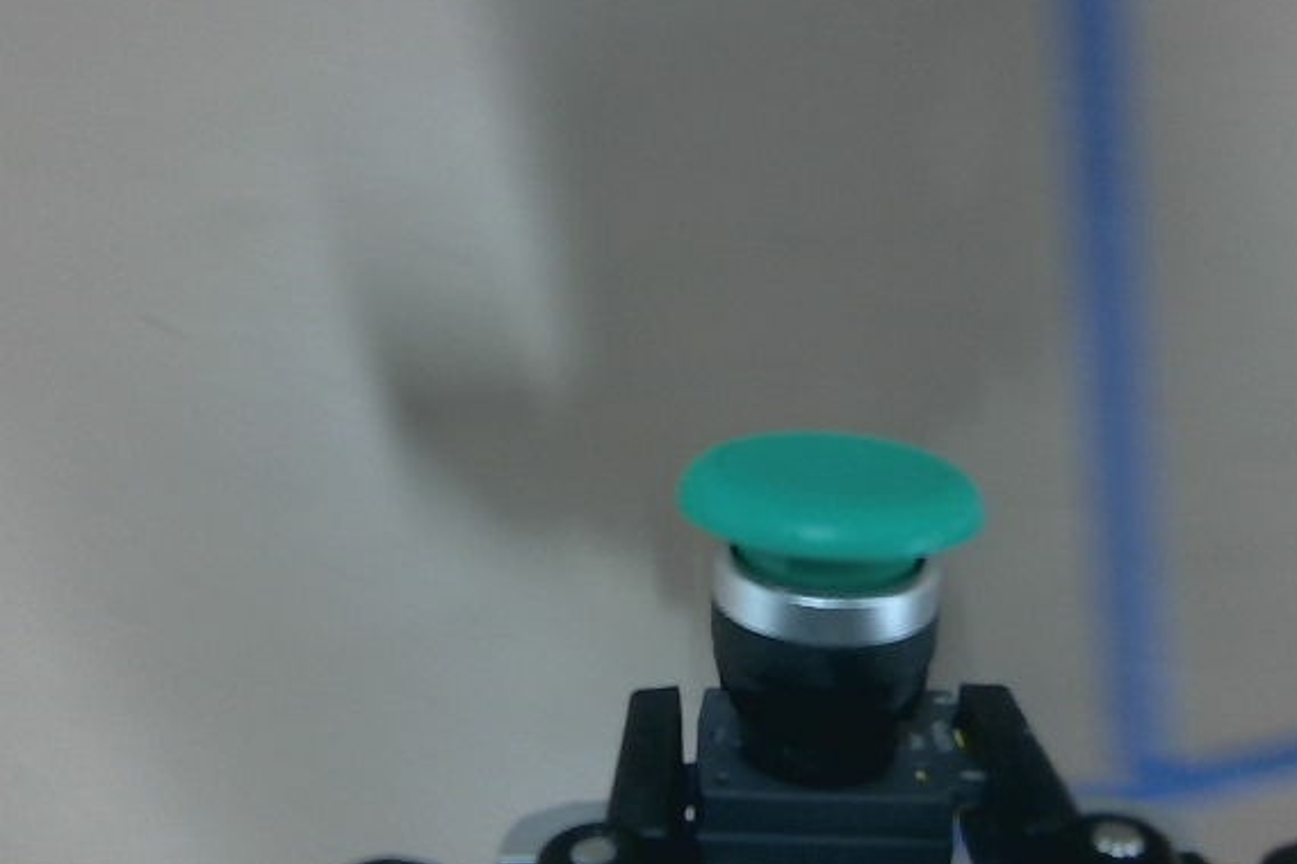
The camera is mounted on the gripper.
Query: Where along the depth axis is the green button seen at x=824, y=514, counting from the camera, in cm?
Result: 13.1
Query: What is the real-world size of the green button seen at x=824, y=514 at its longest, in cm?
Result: 3.8
